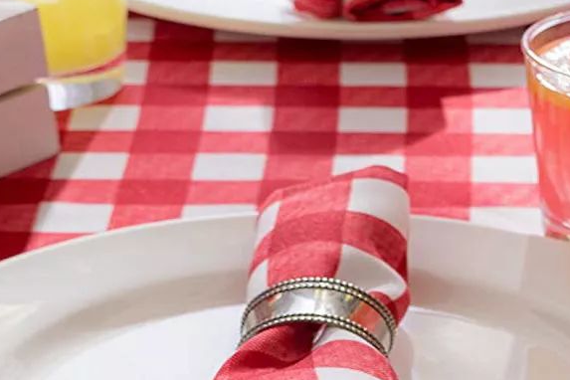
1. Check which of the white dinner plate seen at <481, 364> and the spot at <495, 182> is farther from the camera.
The spot at <495, 182> is further away.
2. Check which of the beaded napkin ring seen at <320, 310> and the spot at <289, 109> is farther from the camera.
The spot at <289, 109> is further away.
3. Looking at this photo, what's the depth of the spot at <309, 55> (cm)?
Close to 100.0 cm.
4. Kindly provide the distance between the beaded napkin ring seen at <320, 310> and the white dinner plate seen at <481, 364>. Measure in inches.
Best guess: 2.3 in.
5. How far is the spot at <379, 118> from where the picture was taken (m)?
The spot at <379, 118> sits about 0.940 m away.
